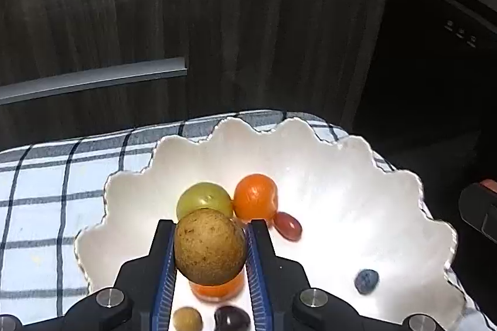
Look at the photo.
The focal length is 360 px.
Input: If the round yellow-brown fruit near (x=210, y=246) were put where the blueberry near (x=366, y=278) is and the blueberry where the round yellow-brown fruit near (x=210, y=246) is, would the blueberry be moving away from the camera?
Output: no
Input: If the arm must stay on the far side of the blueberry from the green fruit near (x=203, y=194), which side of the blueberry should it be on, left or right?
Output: right
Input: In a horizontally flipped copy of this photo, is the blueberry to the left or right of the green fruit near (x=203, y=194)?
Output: left
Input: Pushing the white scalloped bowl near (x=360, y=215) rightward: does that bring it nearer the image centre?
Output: no
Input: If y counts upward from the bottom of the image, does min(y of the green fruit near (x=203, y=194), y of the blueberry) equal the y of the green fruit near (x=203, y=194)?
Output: no
